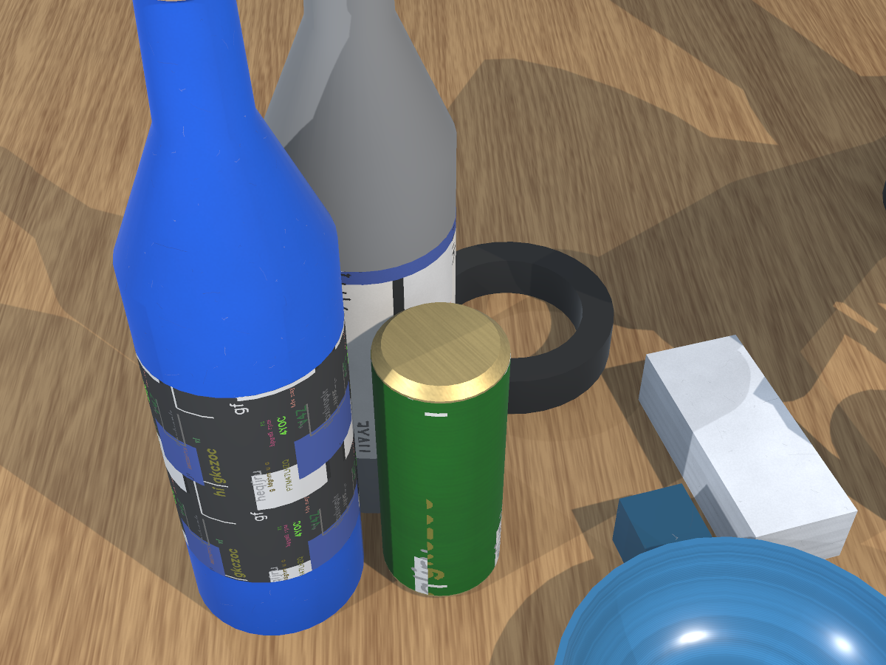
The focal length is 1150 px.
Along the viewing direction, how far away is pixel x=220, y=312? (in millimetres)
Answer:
363
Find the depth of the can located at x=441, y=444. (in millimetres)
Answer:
431
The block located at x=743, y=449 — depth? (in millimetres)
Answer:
525
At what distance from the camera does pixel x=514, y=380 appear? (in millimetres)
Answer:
569
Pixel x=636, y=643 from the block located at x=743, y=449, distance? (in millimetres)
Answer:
107
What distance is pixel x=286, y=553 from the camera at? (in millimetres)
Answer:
454
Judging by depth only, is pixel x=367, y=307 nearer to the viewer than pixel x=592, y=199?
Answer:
Yes
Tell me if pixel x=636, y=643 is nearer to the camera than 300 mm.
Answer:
No
